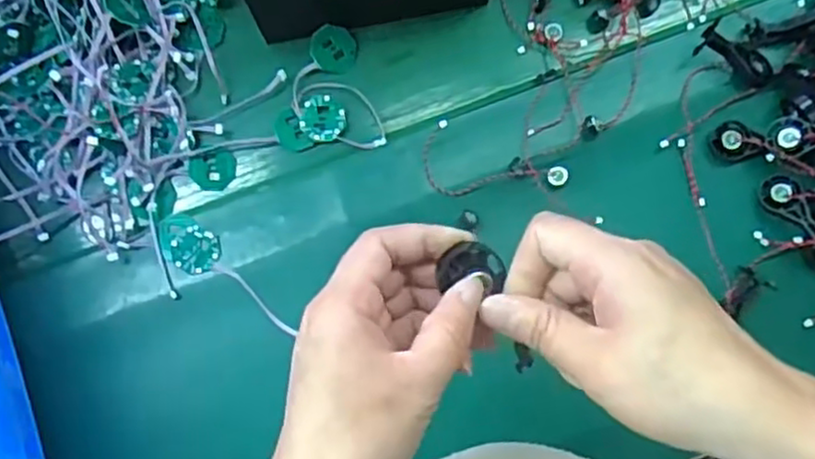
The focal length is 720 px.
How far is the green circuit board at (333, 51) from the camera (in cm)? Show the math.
Endpoints: (332, 24), (332, 72)
Real size ≈ 3.8 cm
Size in the image = 72 - 24 = 48 px
Distance = focal length × real size / size in the image = 720 × 3.8 / 48 = 57.0 cm
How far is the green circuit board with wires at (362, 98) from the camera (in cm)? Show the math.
Endpoints: (315, 83), (379, 147)
Real size ≈ 7.0 cm
Size in the image = √((379 - 315)² + (147 - 83)²) = 91 px
Distance = focal length × real size / size in the image = 720 × 7.0 / 91 = 55.4 cm
